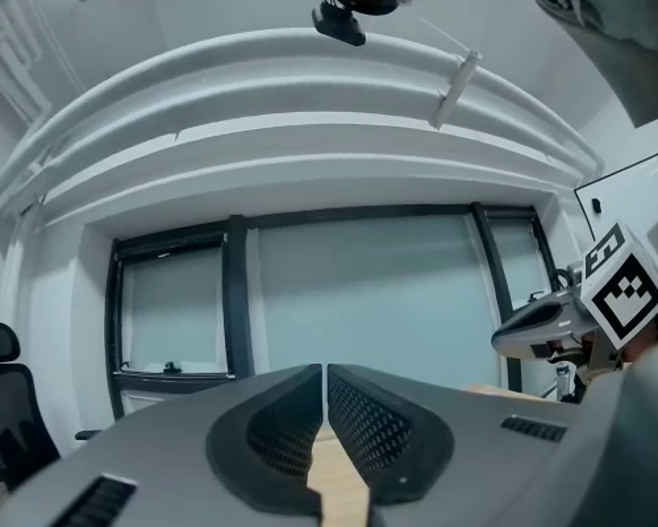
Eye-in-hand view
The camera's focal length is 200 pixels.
What's the depth of point <334, 84> in this frame? Tell me briefly. 58 centimetres.
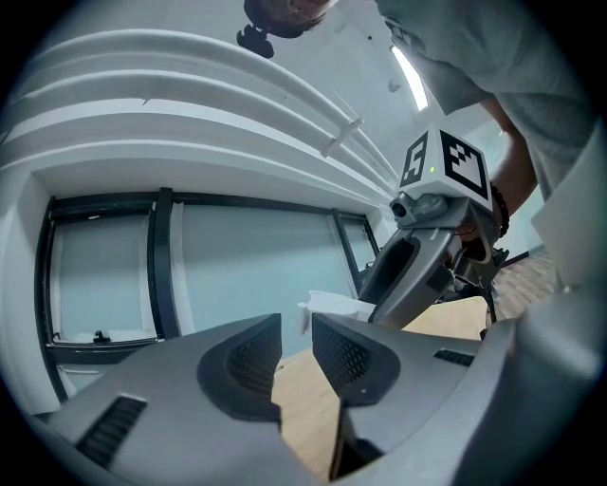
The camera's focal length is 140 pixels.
What's the depth of point <359, 238> in this frame? Tell me briefly. 208 centimetres.
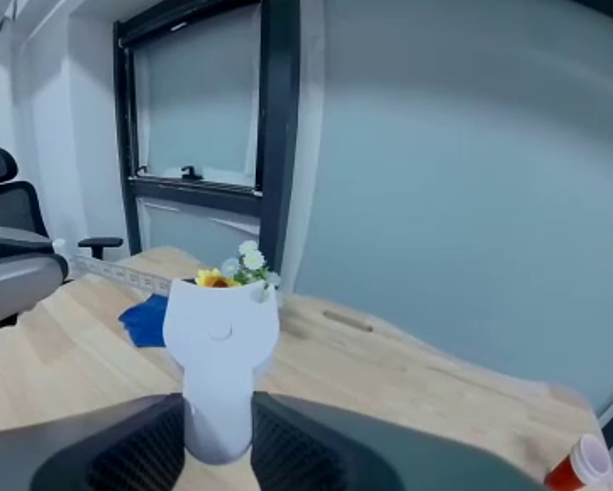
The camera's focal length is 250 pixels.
What's the depth of point <93, 110> in this frame? Tell me briefly. 87 centimetres.
